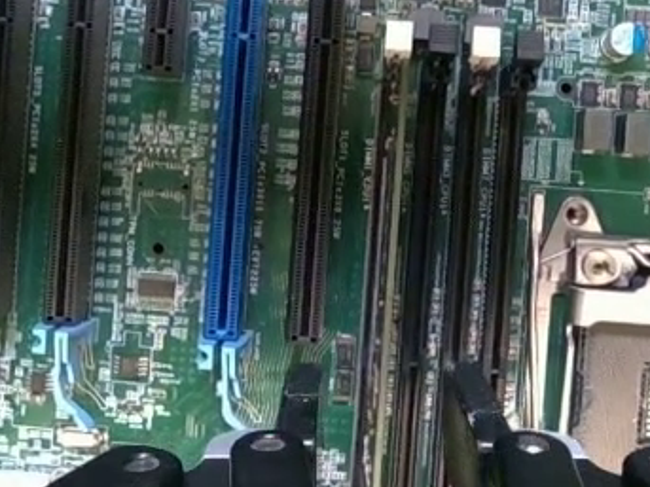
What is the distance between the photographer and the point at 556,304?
19.1cm

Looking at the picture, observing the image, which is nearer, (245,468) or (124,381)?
(245,468)

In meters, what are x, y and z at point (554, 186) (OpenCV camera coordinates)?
(0.059, -0.015, 0.191)

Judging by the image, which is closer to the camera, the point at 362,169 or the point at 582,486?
the point at 582,486

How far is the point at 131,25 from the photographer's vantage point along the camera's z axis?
0.622ft

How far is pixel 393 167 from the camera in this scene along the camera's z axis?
0.19 meters

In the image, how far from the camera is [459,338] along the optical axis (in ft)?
0.63

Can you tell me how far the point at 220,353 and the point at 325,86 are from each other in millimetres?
71

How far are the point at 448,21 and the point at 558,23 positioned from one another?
0.093 feet

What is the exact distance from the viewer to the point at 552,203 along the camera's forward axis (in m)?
0.19

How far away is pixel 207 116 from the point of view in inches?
7.54

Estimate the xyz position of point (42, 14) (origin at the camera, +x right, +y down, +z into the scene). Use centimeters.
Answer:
(-7.4, -6.0, 18.9)

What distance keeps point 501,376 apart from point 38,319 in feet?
0.39

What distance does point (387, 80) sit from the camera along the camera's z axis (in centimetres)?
18.4

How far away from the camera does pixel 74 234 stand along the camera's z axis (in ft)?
0.61

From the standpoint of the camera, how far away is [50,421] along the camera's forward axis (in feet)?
0.65

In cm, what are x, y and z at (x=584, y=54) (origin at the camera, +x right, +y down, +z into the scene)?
(6.7, -4.9, 18.8)

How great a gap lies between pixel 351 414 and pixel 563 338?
0.188 ft

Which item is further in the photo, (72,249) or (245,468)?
(72,249)

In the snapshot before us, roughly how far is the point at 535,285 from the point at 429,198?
0.03 m

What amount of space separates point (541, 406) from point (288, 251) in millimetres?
75
